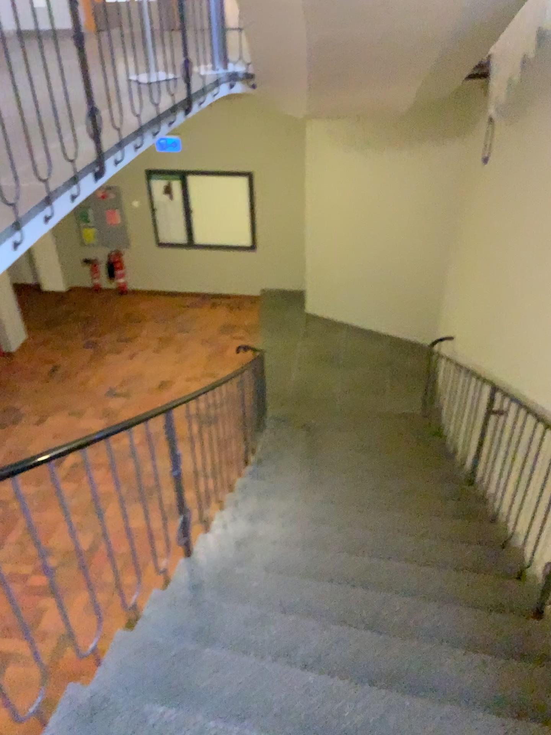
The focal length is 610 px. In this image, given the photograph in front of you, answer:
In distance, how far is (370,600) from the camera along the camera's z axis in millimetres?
2668

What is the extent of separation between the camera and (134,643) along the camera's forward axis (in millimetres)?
2199

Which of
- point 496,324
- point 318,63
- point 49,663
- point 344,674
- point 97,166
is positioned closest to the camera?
point 49,663

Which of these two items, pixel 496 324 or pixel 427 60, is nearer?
pixel 427 60

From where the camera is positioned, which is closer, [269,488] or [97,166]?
[97,166]

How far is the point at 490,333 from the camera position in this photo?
4430 millimetres

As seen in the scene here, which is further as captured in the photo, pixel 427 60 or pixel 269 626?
pixel 427 60

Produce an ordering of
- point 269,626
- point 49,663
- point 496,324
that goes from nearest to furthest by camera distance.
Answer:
point 49,663 < point 269,626 < point 496,324

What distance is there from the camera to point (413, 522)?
11.9ft

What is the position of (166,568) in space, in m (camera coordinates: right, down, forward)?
(-0.47, 0.91, 2.66)

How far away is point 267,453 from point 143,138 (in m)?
2.47

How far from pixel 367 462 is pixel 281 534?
164 centimetres

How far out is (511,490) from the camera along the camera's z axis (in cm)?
351

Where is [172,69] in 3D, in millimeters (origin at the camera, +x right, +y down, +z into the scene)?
(-695, -1978, 4160)

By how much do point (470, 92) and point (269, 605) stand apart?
4.18 m

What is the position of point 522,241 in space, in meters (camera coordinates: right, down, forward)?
(1.67, -0.80, 4.12)

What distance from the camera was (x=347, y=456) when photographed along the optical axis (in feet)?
16.0

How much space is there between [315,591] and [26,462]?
152 cm

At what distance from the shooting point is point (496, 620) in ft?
8.37

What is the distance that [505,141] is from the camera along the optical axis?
438cm

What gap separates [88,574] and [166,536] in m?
0.63

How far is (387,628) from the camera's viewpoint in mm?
2438

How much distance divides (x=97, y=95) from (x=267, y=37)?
1107mm
